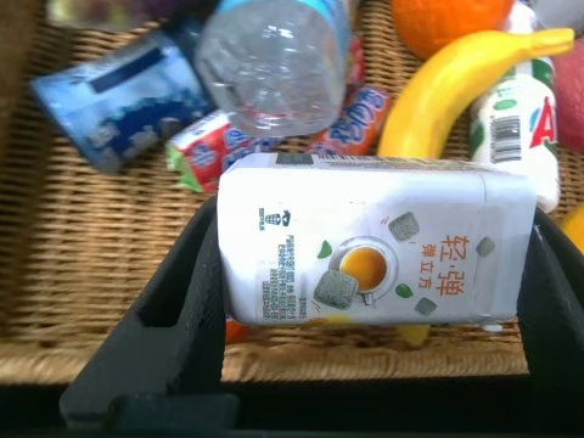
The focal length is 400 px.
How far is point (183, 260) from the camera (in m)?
0.094
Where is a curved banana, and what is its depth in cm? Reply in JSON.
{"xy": [438, 85], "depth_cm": 22.2}
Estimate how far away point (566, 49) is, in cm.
22.8
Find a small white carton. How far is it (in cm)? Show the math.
Pixel: (371, 243)
Endpoints: (218, 239), (528, 239)
Apparent size = 528 − 218 = 310 px
Actual size ≈ 7.6 cm
Distance = focal length × actual size ÷ apparent size = 400 × 7.6 ÷ 310 = 9.8 cm
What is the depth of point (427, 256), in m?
0.096
